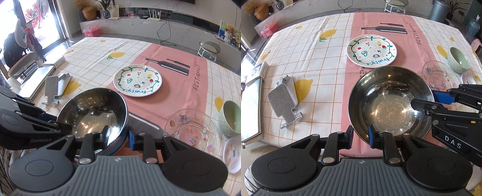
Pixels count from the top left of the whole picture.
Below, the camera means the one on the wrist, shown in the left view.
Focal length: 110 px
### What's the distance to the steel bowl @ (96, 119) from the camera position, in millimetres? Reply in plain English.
The z-distance from the camera to the steel bowl @ (96, 119) is 183 millimetres.

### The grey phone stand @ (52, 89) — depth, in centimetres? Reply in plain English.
The grey phone stand @ (52, 89) has a depth from the camera of 32.0 centimetres.

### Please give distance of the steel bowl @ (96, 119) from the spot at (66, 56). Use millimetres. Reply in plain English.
The 3D distance between the steel bowl @ (96, 119) and the spot at (66, 56) comes to 531 millimetres.

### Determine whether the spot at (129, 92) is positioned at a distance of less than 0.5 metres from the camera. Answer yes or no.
yes

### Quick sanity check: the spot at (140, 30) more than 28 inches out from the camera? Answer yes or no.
yes

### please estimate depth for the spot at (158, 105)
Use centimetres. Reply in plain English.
From the lens, the spot at (158, 105) is about 27.6 centimetres away.

